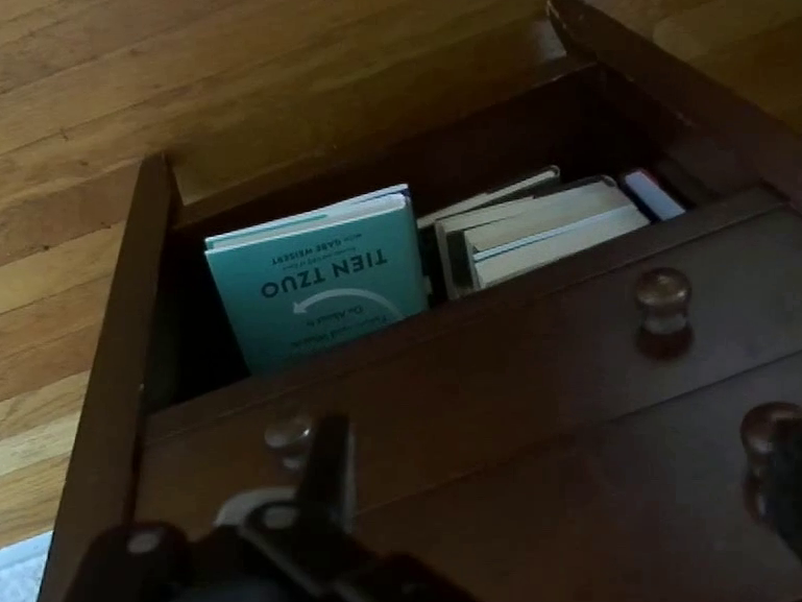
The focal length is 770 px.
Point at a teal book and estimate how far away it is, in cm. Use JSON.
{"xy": [315, 271], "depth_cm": 60.5}
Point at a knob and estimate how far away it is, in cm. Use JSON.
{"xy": [663, 290], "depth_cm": 35.8}
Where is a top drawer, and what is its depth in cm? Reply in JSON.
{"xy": [538, 370], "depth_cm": 37.4}
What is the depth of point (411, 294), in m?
0.634
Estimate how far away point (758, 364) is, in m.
0.334
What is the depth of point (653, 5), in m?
0.770
